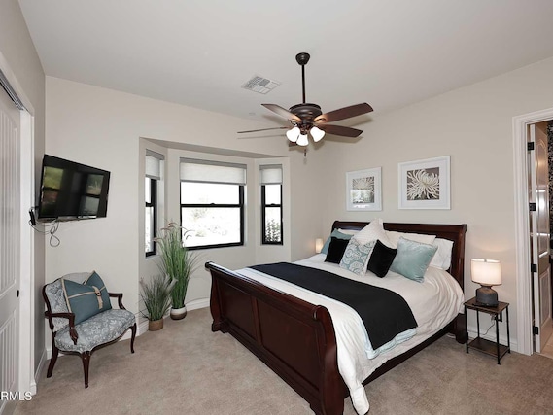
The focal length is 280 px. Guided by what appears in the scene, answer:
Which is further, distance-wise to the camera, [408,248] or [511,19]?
[408,248]

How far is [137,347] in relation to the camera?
3.11 meters

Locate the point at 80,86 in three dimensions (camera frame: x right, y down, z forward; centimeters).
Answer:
(-223, -137, 312)

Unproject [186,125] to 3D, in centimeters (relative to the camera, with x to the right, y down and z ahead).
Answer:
(-127, -114, 388)

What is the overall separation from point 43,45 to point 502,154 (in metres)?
4.71

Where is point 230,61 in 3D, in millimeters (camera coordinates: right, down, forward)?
(-454, -1444, 2753)

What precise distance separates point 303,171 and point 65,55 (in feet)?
11.7

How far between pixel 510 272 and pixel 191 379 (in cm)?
348

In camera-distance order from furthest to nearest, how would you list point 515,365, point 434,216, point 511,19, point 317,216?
point 317,216 > point 434,216 > point 515,365 > point 511,19

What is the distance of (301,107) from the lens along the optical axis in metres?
2.41

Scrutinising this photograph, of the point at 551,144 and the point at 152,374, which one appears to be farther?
the point at 551,144

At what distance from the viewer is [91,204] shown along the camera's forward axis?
9.52 feet

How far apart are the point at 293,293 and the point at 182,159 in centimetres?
278

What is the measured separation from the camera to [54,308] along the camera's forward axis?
256cm

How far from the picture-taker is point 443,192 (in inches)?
142

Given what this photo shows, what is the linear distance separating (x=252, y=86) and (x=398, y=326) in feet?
9.54

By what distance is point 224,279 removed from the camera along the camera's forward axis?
3.25 metres

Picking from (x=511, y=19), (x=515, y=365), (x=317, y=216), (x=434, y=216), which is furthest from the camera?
(x=317, y=216)

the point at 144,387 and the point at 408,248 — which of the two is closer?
the point at 144,387

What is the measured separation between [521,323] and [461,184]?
1.62 meters

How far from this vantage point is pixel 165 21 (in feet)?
7.11

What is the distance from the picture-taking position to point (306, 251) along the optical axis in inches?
199

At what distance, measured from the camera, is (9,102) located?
6.72 feet
